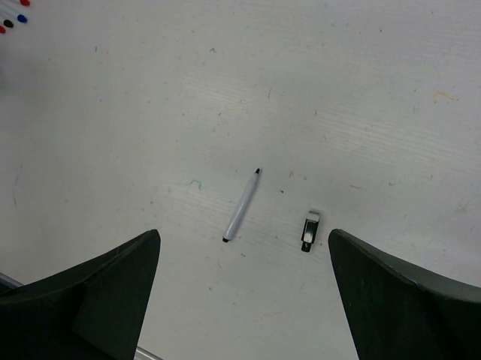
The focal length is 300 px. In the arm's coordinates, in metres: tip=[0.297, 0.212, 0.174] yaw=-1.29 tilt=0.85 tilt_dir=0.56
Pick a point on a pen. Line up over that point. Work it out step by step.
Pen: at (248, 194)
Going straight down, the gripper lands at: (293, 191)
Error right in the image ≈ -0.048 m
Error up in the image ≈ -0.004 m
Image right, in the arm's axes = (cos(yaw), sin(yaw)) = (cos(-1.29), sin(-1.29)) = (0.277, -0.961)
Image up, in the arm's axes = (-sin(yaw), cos(yaw)) = (0.961, 0.277)
Move = error right × image right + error up × image up = -0.048 × (0.277, -0.961) + (-0.004) × (0.961, 0.277) = (-0.017, 0.045) m
Target = tip + move = (0.297, 0.212) + (-0.017, 0.045) = (0.280, 0.257) m
Distance to move = √((-0.017)² + 0.045²) = 0.048 m
Lined up already (within 0.02 m)? 0.048 ≥ 0.02, so no
